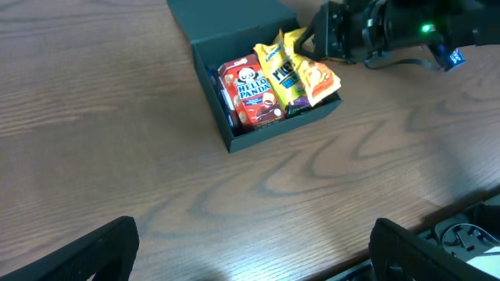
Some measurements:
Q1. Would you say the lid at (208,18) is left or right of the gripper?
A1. Looks like left.

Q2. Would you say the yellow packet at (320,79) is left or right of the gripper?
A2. Looks like right.

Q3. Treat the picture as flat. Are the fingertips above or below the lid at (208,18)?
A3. The fingertips appear below the lid at (208,18) in the picture.

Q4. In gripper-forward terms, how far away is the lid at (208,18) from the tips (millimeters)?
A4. Approximately 433 millimeters.

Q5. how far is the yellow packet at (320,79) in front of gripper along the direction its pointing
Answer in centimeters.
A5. Approximately 32.6 centimeters.

